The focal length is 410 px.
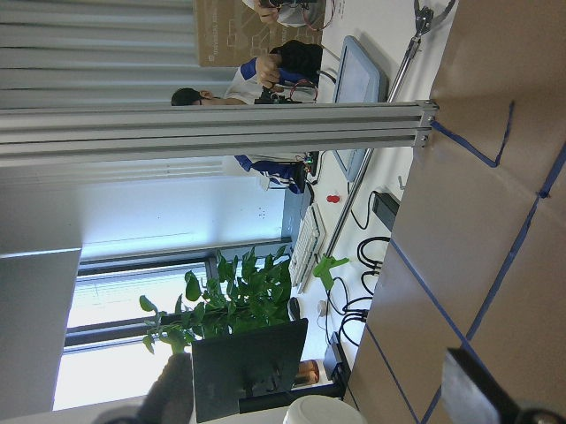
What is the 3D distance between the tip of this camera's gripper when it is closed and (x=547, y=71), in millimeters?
421

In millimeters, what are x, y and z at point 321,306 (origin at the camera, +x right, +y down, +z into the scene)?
(123, 317, 1383)

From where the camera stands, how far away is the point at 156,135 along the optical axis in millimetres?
506

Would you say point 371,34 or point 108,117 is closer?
point 108,117

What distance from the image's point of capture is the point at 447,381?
0.141 metres

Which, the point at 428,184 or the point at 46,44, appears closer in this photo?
the point at 428,184

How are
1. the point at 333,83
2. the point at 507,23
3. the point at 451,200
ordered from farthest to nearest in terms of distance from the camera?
the point at 333,83, the point at 451,200, the point at 507,23

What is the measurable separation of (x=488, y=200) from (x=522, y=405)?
25.1cm

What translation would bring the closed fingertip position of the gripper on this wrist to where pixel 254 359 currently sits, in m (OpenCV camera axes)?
(-0.096, 0.349, 0.975)

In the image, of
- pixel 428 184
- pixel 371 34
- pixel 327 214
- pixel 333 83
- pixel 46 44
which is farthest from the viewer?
pixel 46 44

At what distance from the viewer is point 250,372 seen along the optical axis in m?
1.167

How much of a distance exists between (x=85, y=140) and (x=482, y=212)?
1.644 feet

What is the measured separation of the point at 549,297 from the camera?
0.445 m

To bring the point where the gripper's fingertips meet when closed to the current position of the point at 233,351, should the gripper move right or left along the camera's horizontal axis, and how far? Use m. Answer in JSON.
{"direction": "left", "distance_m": 0.146}

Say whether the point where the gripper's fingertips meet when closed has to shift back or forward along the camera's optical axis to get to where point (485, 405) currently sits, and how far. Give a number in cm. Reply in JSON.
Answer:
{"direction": "back", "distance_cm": 4.6}

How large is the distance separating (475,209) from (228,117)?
13.57 inches

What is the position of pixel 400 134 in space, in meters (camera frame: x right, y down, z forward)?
(0.168, -0.113, 0.601)

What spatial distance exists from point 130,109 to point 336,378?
103.5 centimetres

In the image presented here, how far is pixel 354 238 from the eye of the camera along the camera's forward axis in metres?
1.101

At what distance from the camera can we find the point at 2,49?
2.860 meters

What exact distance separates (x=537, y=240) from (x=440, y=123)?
21.9cm

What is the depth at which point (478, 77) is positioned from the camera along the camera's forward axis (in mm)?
518

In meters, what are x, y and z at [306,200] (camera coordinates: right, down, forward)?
(0.076, -0.042, 1.453)

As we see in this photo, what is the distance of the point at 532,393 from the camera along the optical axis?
1.569 feet

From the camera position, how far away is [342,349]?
123.9 cm

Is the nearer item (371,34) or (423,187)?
(423,187)

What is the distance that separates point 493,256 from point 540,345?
0.114 meters
